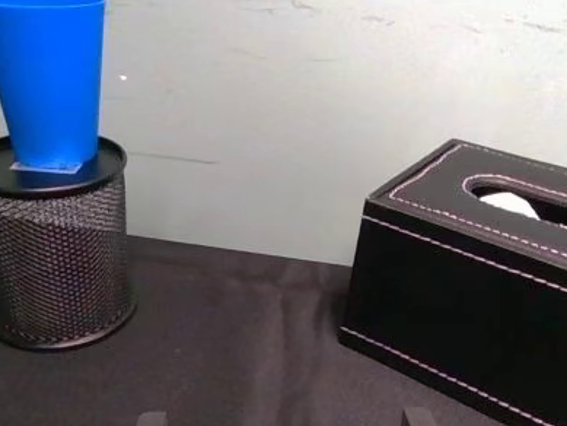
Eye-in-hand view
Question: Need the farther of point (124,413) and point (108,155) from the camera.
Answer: Point (108,155)

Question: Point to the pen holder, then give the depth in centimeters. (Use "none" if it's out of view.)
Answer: (51,245), 27.7 centimeters

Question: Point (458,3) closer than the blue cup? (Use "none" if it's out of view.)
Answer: Nope

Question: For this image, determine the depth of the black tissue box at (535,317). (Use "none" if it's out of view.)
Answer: 26.4 centimeters

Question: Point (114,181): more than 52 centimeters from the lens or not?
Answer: Nope

